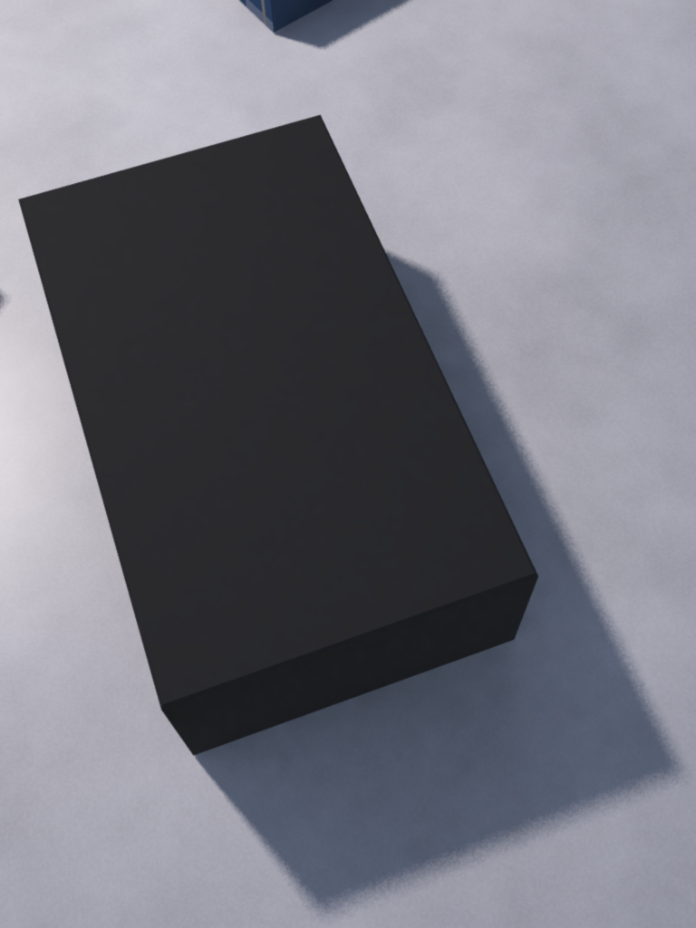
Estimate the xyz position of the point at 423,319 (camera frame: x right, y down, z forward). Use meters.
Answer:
(0.024, -0.046, 0.339)

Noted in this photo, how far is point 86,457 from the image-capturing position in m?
0.319

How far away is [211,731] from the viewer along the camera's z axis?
0.865 feet

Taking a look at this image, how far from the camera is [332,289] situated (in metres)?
0.285

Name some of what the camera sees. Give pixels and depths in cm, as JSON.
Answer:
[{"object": "box", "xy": [270, 435], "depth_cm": 26.5}]

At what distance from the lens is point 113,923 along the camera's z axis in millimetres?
260

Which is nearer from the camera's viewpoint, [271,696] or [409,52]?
[271,696]

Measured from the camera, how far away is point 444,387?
0.886ft

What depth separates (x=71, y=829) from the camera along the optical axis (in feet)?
0.886

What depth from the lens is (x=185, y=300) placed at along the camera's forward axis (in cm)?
28.4

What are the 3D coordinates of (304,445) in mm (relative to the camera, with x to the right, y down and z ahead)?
(-11, -5, 263)

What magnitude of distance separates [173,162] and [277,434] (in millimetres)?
95

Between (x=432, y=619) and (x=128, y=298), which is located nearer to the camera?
(x=432, y=619)

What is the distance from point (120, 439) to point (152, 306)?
0.040 meters

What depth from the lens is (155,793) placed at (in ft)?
0.898

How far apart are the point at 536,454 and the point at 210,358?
0.103m

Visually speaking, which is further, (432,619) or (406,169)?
(406,169)
